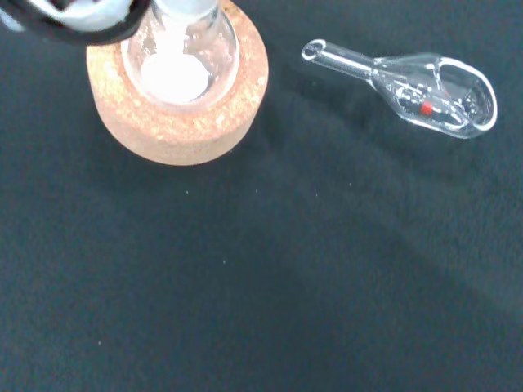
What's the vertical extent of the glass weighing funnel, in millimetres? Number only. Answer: 29
